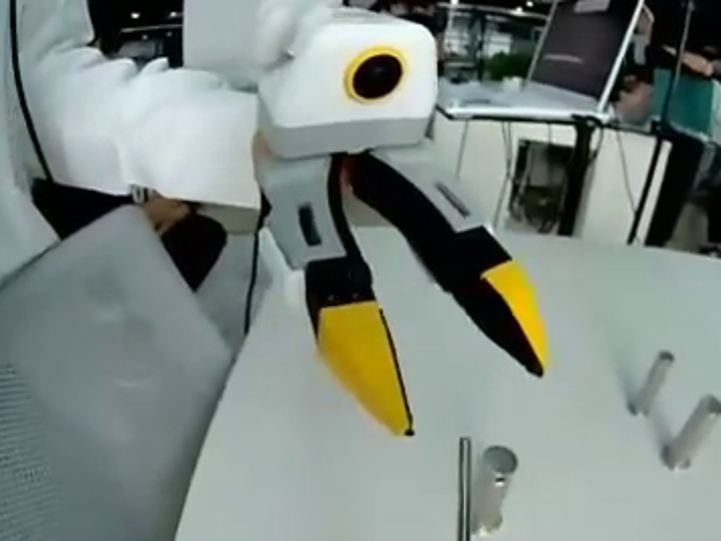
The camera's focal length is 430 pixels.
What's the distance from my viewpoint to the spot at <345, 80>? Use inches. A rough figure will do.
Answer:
roughly 6 in
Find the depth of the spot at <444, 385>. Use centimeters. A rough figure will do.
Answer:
roughly 32 cm
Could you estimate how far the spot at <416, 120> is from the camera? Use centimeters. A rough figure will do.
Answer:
roughly 19 cm
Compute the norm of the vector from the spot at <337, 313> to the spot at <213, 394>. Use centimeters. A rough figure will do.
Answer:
roughly 24 cm
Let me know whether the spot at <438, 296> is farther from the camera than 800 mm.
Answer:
no
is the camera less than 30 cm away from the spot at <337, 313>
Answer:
yes
